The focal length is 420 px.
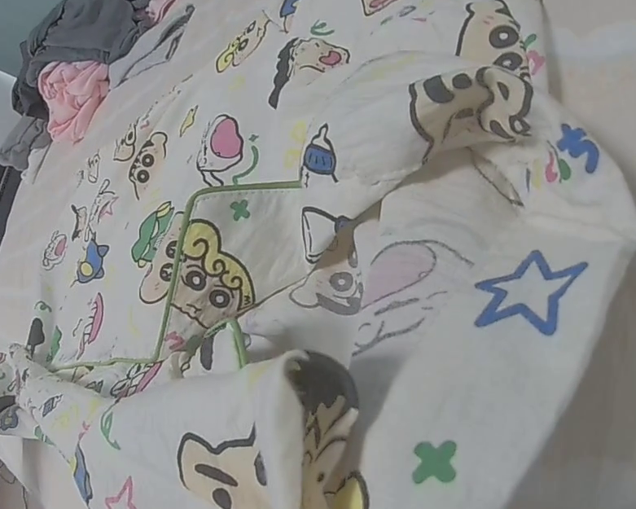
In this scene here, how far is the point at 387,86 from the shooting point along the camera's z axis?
127mm

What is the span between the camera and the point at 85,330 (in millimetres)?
311

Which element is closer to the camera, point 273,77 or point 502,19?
point 502,19

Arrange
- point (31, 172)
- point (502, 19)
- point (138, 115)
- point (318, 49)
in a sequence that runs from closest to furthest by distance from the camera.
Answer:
1. point (502, 19)
2. point (318, 49)
3. point (138, 115)
4. point (31, 172)

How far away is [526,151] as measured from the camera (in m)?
0.111

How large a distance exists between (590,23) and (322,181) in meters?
0.122

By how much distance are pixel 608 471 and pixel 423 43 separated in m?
0.160

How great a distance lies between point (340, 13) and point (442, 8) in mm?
76

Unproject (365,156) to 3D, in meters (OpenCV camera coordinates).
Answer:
(0.014, -0.030, 0.128)

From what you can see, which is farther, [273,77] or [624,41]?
[273,77]

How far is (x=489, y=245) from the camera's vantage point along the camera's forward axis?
0.362 ft

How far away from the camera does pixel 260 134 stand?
228mm

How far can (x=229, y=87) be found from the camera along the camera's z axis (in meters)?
0.283

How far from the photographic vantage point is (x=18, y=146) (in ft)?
2.850

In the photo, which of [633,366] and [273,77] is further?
[273,77]

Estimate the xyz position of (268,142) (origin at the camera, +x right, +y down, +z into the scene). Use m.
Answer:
(-0.026, -0.058, 0.221)

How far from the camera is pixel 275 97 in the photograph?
0.757 feet

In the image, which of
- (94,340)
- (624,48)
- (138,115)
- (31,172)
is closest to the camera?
(624,48)

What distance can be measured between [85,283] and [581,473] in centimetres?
37.5

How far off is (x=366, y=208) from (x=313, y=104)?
92 mm

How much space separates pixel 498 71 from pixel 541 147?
26mm

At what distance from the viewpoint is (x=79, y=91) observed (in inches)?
23.88

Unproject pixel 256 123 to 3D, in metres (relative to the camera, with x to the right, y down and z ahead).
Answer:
(-0.034, -0.073, 0.234)
